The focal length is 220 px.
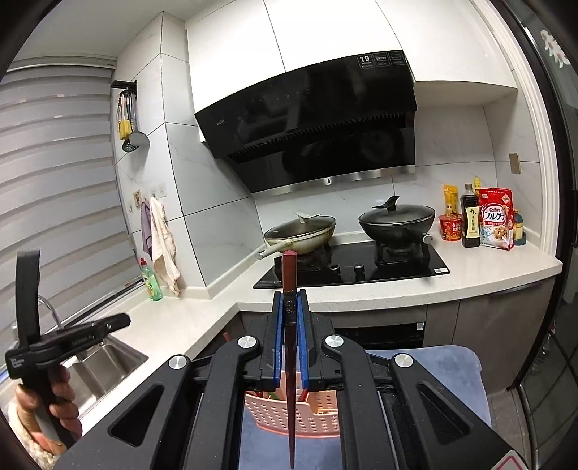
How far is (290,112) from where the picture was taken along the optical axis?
0.750m

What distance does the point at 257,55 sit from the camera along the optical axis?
2.185ft

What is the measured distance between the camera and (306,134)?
0.889 metres

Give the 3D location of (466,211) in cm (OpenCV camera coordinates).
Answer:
(71.9, -12.8, 69.8)

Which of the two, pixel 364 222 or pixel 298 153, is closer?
pixel 364 222

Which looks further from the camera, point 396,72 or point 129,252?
point 129,252

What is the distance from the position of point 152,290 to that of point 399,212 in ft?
3.813

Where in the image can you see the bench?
(488, 269)

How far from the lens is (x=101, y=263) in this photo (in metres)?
0.785

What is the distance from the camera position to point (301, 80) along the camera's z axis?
0.656m

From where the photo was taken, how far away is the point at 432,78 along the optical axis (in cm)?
49.9

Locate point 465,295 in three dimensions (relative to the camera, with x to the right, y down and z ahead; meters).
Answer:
(0.539, 0.160, 0.521)

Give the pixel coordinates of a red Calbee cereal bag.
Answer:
(496, 224)

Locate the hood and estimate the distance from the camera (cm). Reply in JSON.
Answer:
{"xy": [318, 123], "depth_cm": 75.7}

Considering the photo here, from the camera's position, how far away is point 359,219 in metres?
0.884

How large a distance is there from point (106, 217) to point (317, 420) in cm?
118.1

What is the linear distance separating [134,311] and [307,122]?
1.147 metres

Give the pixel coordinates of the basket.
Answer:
(318, 412)

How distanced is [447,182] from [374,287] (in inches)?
29.36

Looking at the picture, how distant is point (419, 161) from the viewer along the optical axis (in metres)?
0.945

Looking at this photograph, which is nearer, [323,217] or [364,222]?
[364,222]
